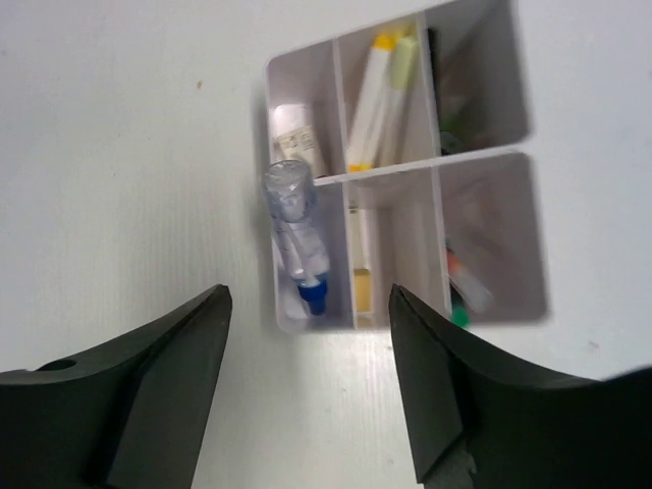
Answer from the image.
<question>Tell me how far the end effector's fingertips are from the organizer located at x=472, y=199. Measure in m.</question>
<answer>Approx. 0.174 m</answer>
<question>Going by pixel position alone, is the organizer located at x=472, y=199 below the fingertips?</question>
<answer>No</answer>
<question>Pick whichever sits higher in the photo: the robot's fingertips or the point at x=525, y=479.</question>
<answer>The robot's fingertips</answer>
